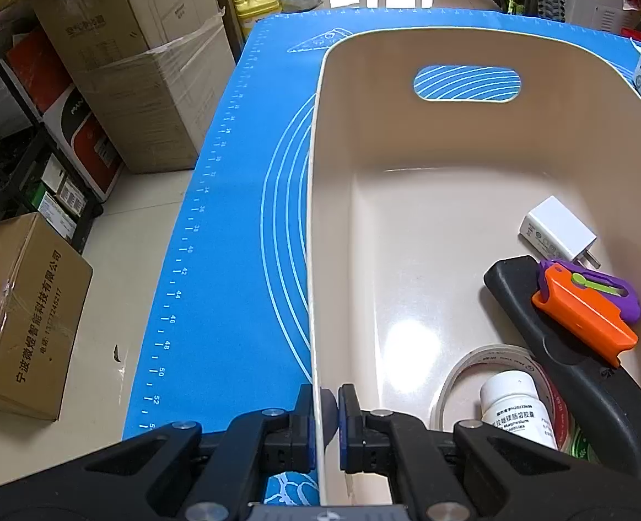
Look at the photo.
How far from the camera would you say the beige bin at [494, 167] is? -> That's 29.9cm.
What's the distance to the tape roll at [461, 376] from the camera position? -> Roughly 22.0cm from the viewpoint.
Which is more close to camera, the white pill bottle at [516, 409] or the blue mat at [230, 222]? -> Looks like the white pill bottle.
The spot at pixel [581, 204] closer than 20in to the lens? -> Yep
